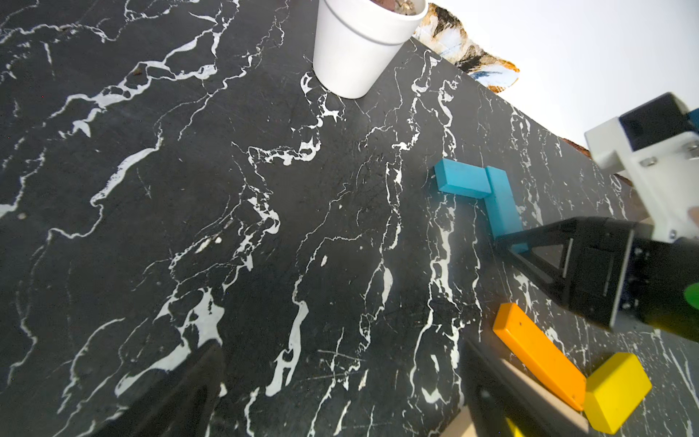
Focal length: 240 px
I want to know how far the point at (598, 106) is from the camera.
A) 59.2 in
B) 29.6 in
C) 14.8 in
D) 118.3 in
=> C
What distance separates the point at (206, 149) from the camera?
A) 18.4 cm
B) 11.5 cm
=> A
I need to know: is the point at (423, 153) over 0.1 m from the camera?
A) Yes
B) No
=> A
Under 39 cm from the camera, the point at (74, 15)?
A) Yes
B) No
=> A
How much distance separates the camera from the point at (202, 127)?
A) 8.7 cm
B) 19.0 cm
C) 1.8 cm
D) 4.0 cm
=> B
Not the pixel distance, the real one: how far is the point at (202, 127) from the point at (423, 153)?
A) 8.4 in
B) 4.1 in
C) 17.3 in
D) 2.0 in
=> A
